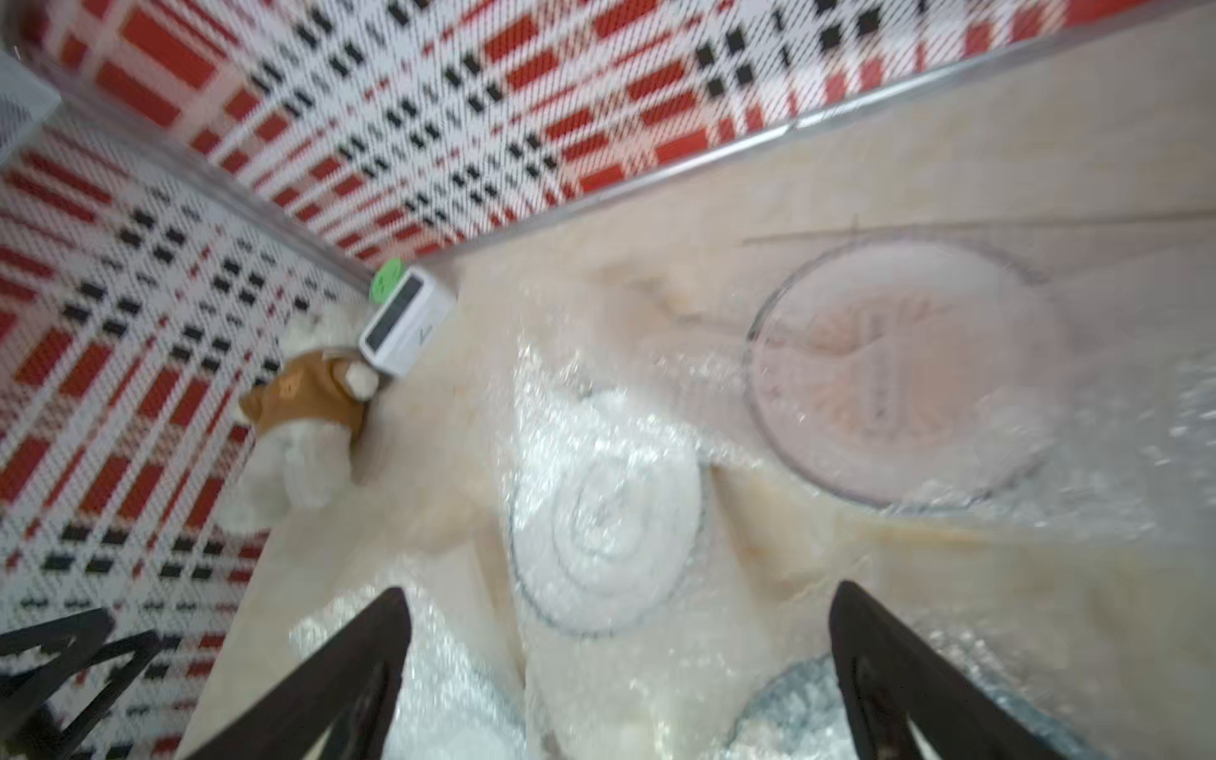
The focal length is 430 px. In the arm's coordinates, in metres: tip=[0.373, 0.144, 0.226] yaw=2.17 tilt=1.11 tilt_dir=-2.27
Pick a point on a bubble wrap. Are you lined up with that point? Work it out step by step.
Bubble wrap: pixel (458, 719)
Where the gripper would land if lowered vertically: (784, 652)
Offset right in the picture ~ -0.261 m
Offset up in the picture ~ -0.041 m
Picture right, in the arm's axes = (cos(yaw), sin(yaw)) = (cos(2.17), sin(2.17)) = (-0.564, 0.826)
Picture up, in the arm's axes = (-sin(yaw), cos(yaw)) = (-0.826, -0.564)
Move = offset right * picture right + offset up * picture up = -0.261 * (-0.564, 0.826) + (-0.041) * (-0.826, -0.564) = (0.181, -0.192) m
New position = tip + move = (0.373, 0.144) + (0.181, -0.192) = (0.554, -0.048) m
Distance to move = sqrt(0.181**2 + (-0.192)**2) = 0.264 m
Lined up (within 0.02 m)? 0.264 >= 0.02, so no
